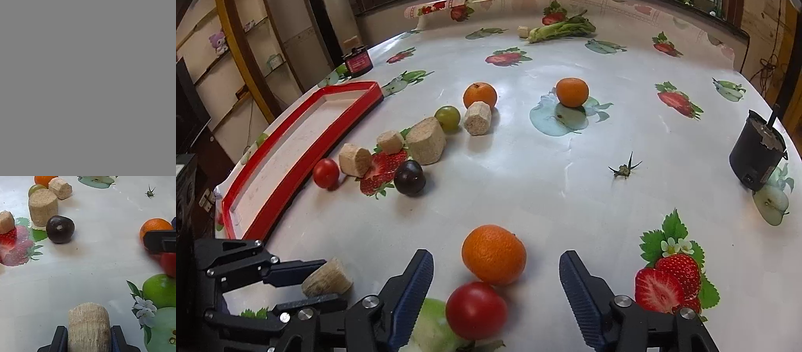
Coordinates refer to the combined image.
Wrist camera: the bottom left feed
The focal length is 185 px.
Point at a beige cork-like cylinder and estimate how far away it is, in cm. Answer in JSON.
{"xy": [88, 334], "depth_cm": 10.6}
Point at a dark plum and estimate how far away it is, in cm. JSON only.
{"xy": [60, 229], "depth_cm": 16.7}
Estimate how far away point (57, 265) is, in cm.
16.5
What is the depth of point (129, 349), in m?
0.094
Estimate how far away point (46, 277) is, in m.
0.157
